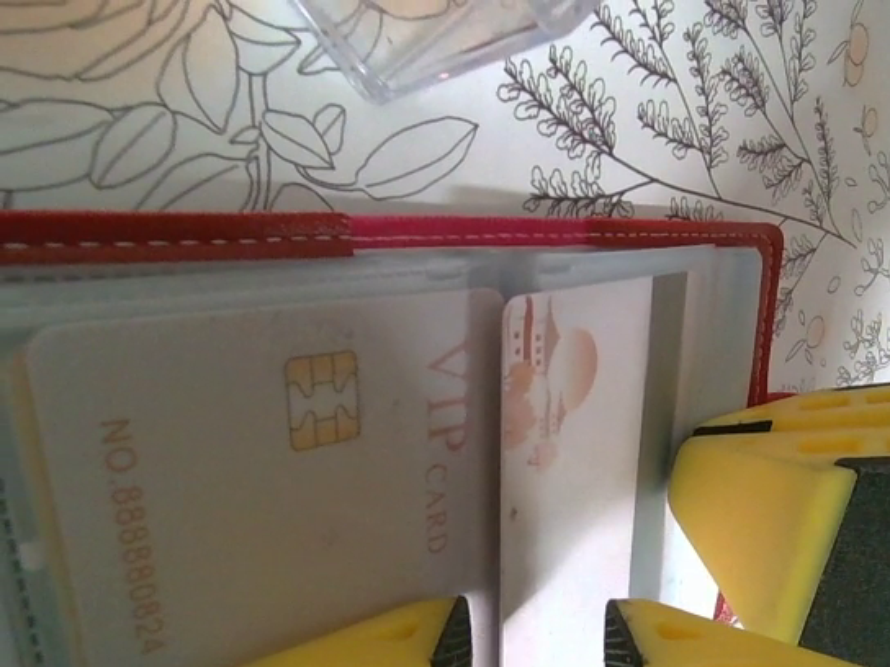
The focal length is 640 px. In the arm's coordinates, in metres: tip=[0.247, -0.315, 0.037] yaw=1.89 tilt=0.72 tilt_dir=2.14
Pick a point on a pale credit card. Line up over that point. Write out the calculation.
Pale credit card: pixel (267, 478)
Going straight down, the gripper lands at: (490, 589)
Offset right in the picture ~ -0.031 m
Offset up in the picture ~ 0.029 m
Picture right, in the arm's axes = (cos(yaw), sin(yaw)) = (cos(1.89), sin(1.89)) = (-0.314, 0.949)
Picture up, in the arm's axes = (-sin(yaw), cos(yaw)) = (-0.949, -0.314)
Move = offset right * picture right + offset up * picture up = -0.031 * (-0.314, 0.949) + 0.029 * (-0.949, -0.314) = (-0.018, -0.039) m
New position = tip + move = (0.247, -0.315) + (-0.018, -0.039) = (0.229, -0.354) m
Length of the move = sqrt((-0.018)**2 + (-0.039)**2) = 0.043 m
Lined up to begin with (within 0.02 m)? 0.043 >= 0.02, so no
